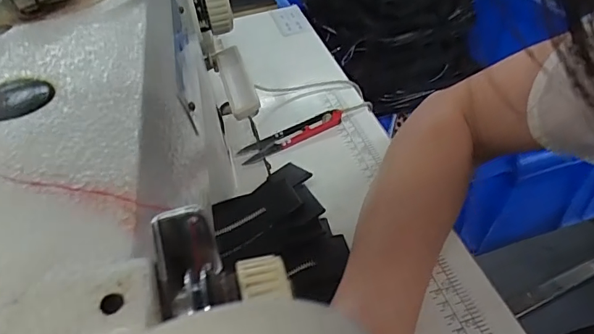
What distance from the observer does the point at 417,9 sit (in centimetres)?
74.4

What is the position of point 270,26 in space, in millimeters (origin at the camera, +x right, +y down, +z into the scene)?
(-34, -179, 622)

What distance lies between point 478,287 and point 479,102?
12.5 centimetres

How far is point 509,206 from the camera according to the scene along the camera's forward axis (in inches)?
21.83

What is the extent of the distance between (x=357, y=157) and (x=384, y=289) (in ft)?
0.570

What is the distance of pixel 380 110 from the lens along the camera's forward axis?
86.0cm

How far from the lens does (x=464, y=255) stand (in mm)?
338

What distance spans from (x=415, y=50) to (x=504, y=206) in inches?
13.70

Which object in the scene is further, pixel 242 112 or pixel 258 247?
pixel 242 112

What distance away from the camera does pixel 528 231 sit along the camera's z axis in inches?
24.67

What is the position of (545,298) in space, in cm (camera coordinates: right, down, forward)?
(50.6, 26.8, 98.9)

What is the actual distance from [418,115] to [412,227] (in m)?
0.101

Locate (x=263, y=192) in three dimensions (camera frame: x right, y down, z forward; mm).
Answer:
(-27, 21, 389)

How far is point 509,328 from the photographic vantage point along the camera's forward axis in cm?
30.2

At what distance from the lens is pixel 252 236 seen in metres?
0.353

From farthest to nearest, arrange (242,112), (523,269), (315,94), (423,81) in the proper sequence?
1. (523,269)
2. (423,81)
3. (315,94)
4. (242,112)

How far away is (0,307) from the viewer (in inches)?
3.11

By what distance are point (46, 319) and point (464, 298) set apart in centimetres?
28.7

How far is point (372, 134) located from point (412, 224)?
159mm

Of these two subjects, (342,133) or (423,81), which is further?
(423,81)

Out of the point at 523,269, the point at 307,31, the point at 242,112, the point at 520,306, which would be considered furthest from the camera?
the point at 523,269

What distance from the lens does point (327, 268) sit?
0.332m
